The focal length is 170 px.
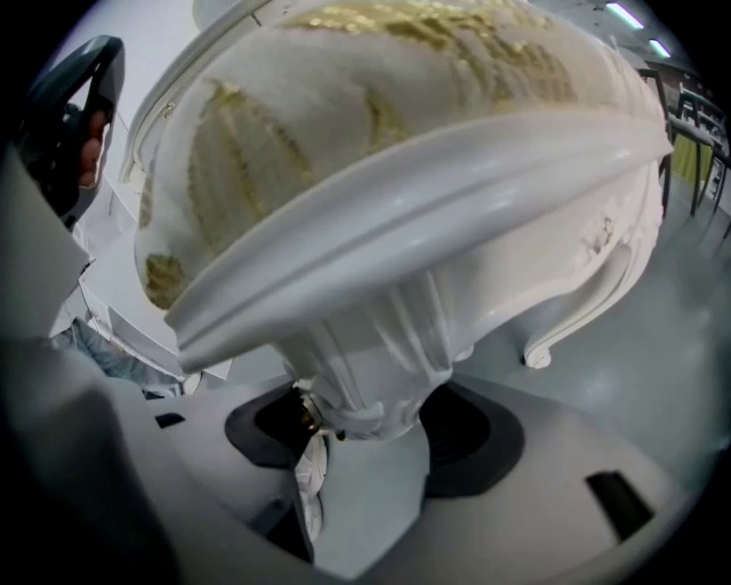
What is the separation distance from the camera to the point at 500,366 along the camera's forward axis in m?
0.28

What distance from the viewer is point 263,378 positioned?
500 millimetres

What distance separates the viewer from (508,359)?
0.915ft

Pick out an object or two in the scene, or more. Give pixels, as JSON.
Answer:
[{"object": "carved leg", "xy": [371, 384]}]

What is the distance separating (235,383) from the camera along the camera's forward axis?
555 millimetres
